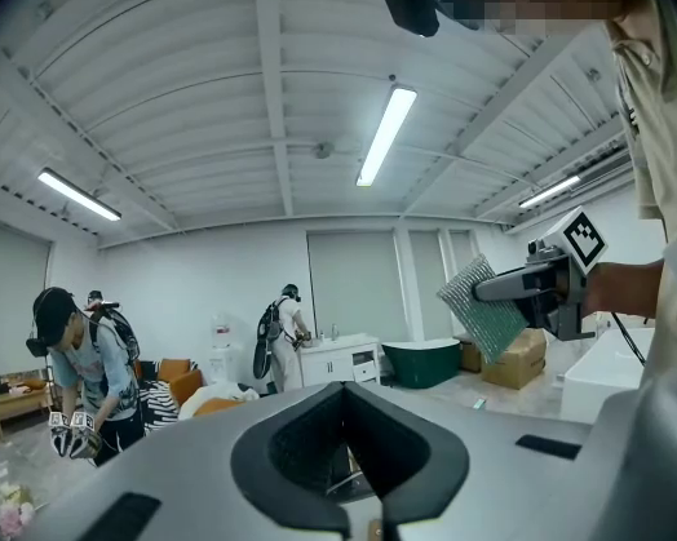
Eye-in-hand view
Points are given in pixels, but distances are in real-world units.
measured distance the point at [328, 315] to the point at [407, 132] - 2.68m
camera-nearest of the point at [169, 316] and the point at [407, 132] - the point at [407, 132]
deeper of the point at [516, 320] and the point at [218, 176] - the point at [218, 176]
